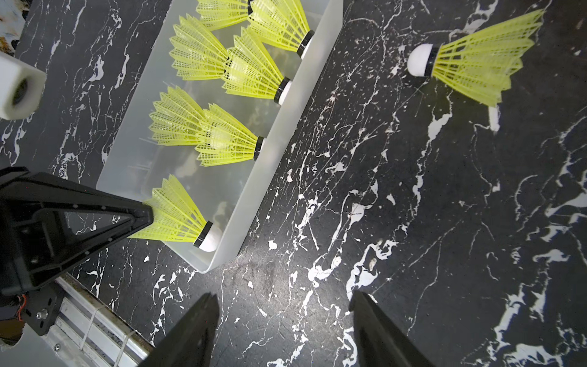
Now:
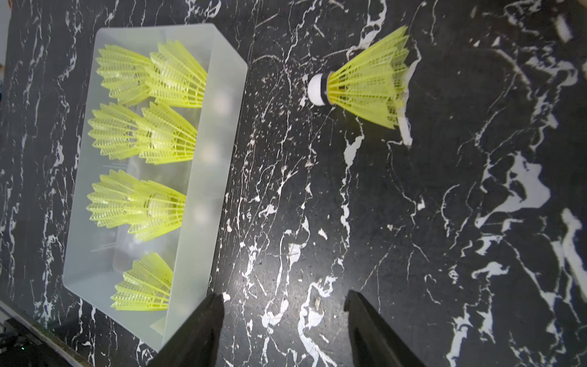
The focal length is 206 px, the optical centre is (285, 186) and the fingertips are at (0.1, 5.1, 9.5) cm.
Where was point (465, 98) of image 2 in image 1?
[557, 99]
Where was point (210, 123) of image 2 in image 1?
[306, 69]
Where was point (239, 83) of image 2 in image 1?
[333, 38]
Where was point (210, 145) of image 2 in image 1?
[298, 91]
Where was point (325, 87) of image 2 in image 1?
[434, 56]
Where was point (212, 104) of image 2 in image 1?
[313, 51]
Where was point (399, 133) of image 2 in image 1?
[487, 118]
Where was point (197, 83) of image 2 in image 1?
[294, 26]
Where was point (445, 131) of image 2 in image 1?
[533, 124]
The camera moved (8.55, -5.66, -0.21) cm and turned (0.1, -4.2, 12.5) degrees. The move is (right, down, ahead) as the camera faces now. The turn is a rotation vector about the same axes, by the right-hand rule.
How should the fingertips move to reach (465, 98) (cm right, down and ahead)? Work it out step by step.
Same point in image 1: (557, 99)
Lens distortion: small
Without the rotation = (557, 99) rotated by (-0.1, 4.2, -12.5) degrees = (573, 26)
Shift in x = 573 - 465 = 108 px
Pixels from centre = 573 - 285 = 288 px
Depth = (focal length * move right - pixels from centre * move ahead) / shift = (206 * 8.55 - 288 * (-0.21)) / 108 = (1761.3 - (-60.48)) / 108 = 1821.78 / 108 = 16.9 cm
Right of the camera ~ 14.9 cm
Down from the camera ~ -6.7 cm
From the fingertips = (right, down, depth) - fingertips = (14.9, -6.7, 16.9) - (0.1, 5.1, 9.5) = (14.8, -11.8, 7.4) cm
Between the fingers? no
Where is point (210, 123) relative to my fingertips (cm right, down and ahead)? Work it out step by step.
Same point in image 1: (306, 69)
Lens distortion: small
Without the rotation = (306, 69) rotated by (-0.1, 4.2, -12.5) degrees = (295, 65)
Shift in x = 295 - 210 = 85 px
Pixels from centre = 295 - 285 = 10 px
Depth = (focal length * move right - pixels from centre * move ahead) / shift = (206 * 8.55 - 10 * (-0.21)) / 85 = (1761.3 - (-2.1)) / 85 = 1763.4 / 85 = 20.7 cm
Right of the camera ~ -7.5 cm
Down from the camera ~ -5.9 cm
From the fingertips = (right, down, depth) - fingertips = (-7.5, -5.9, 20.7) - (0.1, 5.1, 9.5) = (-7.6, -11.0, 11.2) cm
Between the fingers? no
